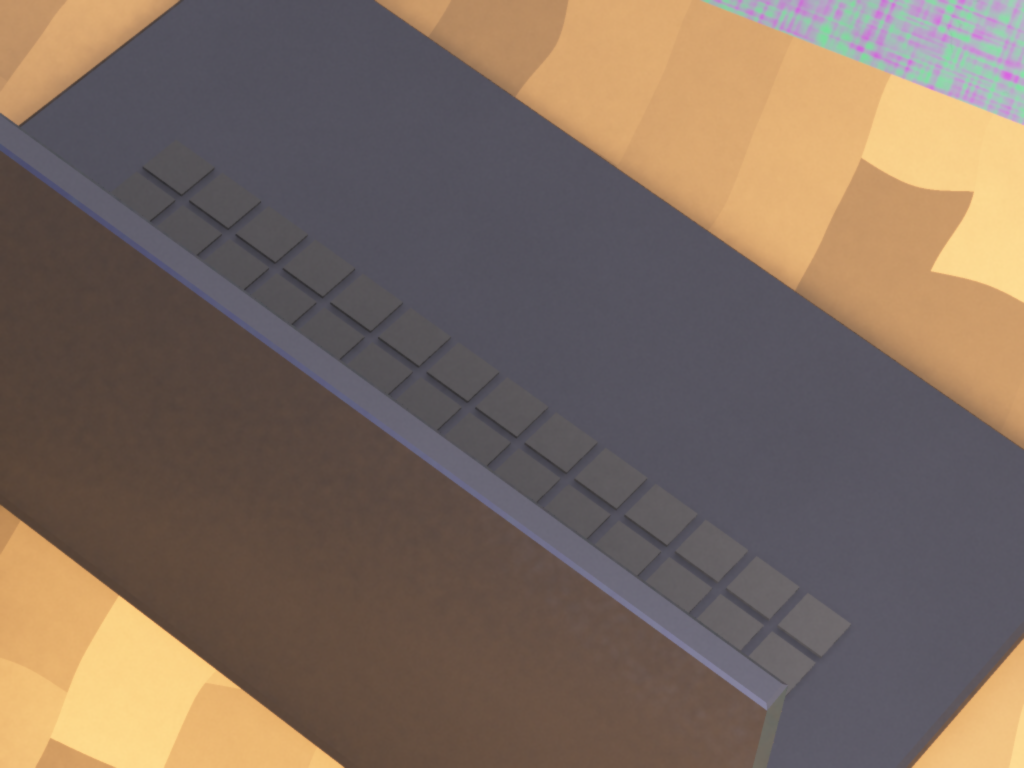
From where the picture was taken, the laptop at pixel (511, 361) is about 1.157 m away.
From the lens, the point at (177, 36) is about 1.215 m away.
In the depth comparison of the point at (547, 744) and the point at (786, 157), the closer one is the point at (547, 744).
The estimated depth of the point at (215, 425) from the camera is 0.945 m.
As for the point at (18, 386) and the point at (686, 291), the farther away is the point at (686, 291).
